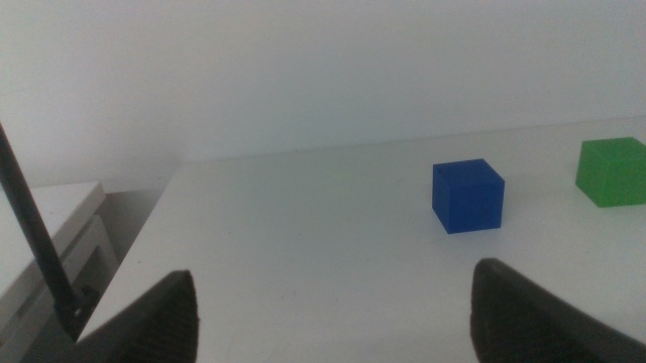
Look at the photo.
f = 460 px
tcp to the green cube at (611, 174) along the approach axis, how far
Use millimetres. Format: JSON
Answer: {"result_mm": 314}
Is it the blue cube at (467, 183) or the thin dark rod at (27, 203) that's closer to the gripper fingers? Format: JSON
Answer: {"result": "blue cube"}
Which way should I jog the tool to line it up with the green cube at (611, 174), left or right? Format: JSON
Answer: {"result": "right"}
